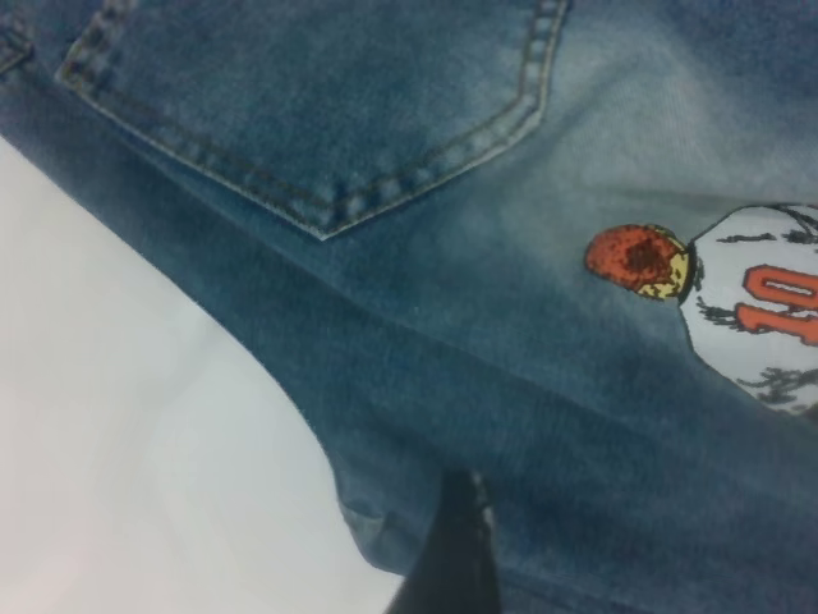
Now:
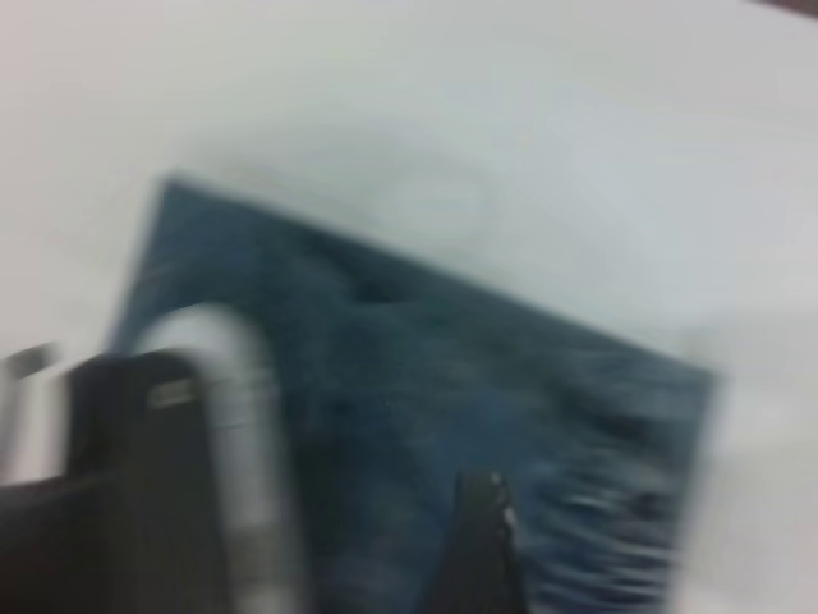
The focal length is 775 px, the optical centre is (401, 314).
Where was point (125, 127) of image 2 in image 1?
out of view
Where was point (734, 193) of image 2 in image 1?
out of view
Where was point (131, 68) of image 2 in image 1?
out of view
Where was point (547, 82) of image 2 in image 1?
out of view
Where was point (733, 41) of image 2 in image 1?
out of view
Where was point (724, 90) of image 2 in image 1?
out of view
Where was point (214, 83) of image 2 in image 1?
out of view
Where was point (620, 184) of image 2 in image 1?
out of view
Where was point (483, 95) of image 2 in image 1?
out of view
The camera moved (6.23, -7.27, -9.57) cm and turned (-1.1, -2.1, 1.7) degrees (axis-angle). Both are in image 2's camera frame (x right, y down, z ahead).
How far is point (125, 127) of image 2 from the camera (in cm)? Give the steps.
In image 1: out of view, so can't triangulate
Estimated depth: about 39.6 cm
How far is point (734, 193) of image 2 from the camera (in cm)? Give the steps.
In image 1: out of view, so can't triangulate
Estimated depth: about 31.4 cm
